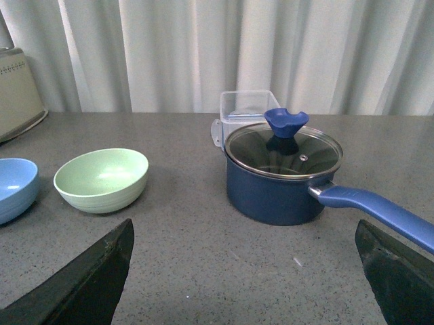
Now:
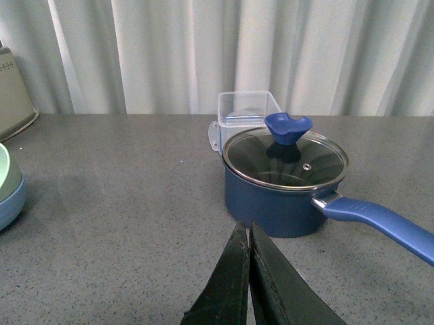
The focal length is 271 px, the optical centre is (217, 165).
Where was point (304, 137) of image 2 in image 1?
[301, 132]
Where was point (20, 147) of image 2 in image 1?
[31, 143]
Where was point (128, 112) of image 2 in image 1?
[133, 111]
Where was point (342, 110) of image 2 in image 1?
[341, 109]
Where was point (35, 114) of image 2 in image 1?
[44, 112]
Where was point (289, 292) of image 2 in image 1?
on the gripper
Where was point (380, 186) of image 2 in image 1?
[375, 180]
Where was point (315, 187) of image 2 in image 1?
[311, 176]
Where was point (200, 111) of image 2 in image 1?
[203, 109]
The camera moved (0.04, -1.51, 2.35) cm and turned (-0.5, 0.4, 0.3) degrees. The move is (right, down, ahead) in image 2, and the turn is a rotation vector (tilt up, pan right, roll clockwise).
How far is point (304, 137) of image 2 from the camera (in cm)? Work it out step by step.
In image 1: (301, 132)
Lens distortion: small
With the camera's turn undone = (301, 132) rotated by (0.5, -0.4, -0.3) degrees = (299, 129)
Disparity in y = 129 − 137 = -8 px, too small to triangulate
Depth by eye ≈ 40.4 cm
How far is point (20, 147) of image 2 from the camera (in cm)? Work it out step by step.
In image 1: (31, 143)
Lens distortion: small
With the camera's turn undone = (31, 143) rotated by (0.5, -0.4, -0.3) degrees = (28, 141)
Disparity in x = 28 − 20 = 8 px, too small to triangulate
Depth by eye ≈ 59.6 cm
